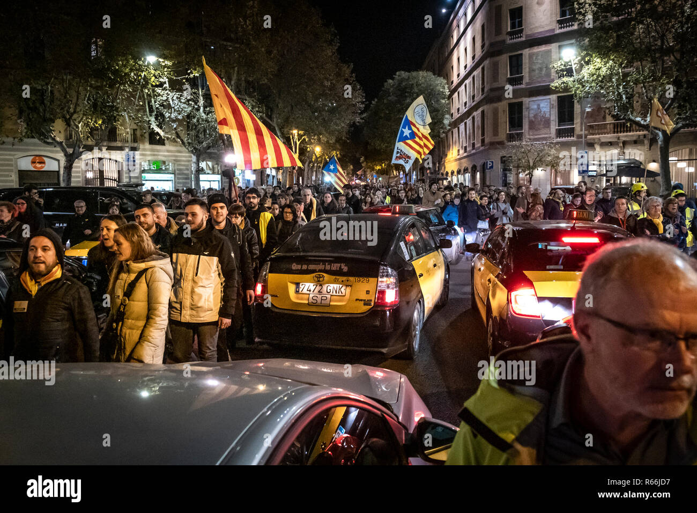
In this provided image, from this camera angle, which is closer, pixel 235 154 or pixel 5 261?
pixel 5 261

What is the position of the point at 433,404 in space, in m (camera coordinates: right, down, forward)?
(0.79, 1.37, 4.94)

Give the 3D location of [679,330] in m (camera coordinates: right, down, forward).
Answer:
(0.77, 0.17, 1.25)

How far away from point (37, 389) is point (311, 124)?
32.0m

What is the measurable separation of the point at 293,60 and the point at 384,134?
25823 mm

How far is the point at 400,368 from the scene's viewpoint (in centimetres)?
592

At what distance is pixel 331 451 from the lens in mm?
2258

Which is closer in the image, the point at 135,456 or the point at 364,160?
the point at 135,456

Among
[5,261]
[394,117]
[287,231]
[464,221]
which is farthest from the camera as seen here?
[394,117]

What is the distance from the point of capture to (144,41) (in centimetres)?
2183

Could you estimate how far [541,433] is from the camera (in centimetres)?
131

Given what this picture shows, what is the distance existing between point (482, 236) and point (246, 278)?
29.9 feet

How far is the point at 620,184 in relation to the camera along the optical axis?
99.5 feet

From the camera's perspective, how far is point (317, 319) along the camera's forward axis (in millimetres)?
5629

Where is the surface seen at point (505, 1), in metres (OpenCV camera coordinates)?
(10.89, -17.67, 36.91)

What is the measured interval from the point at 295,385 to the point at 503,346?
3.80 m

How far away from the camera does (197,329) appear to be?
15.8 feet

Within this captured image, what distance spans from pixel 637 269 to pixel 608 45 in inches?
1027

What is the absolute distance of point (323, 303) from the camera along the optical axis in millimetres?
5633

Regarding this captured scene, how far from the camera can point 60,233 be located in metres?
13.3

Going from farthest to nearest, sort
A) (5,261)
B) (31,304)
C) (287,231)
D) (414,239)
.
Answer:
(287,231) → (414,239) → (5,261) → (31,304)

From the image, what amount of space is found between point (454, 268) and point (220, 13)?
16564 millimetres

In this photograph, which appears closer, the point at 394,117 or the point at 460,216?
the point at 460,216
